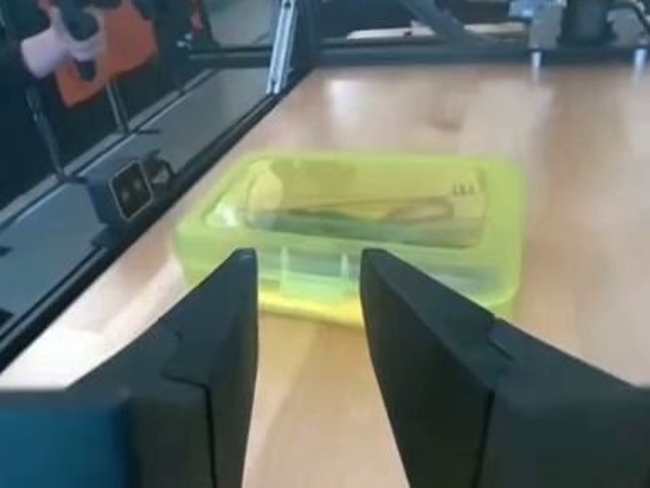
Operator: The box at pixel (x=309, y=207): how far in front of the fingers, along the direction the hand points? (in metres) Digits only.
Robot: 0.287
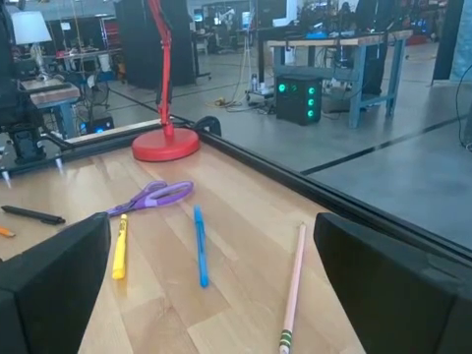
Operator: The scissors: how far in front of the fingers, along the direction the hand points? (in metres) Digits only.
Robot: 0.369
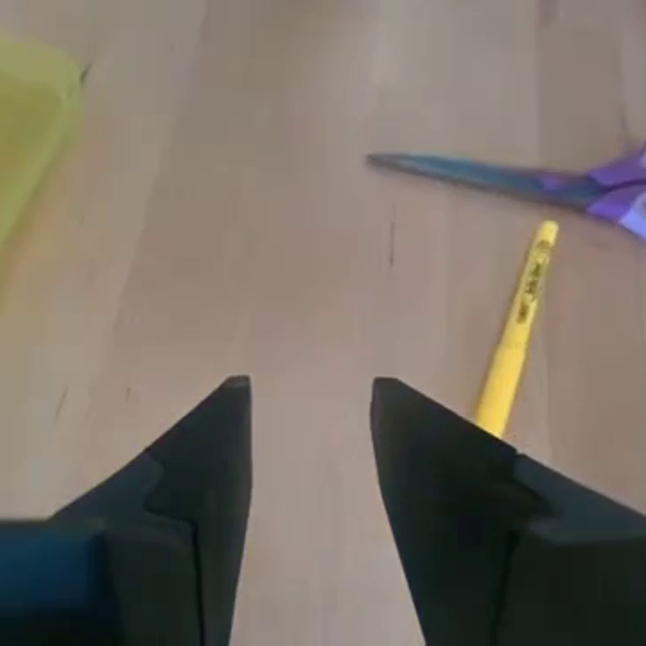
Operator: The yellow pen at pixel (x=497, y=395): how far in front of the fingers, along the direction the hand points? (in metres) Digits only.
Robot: 0.117
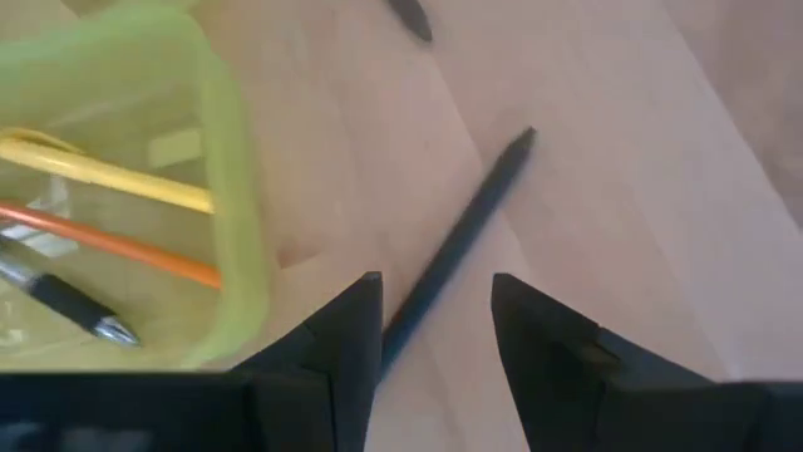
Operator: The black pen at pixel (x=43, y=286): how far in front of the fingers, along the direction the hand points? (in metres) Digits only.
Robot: 0.055
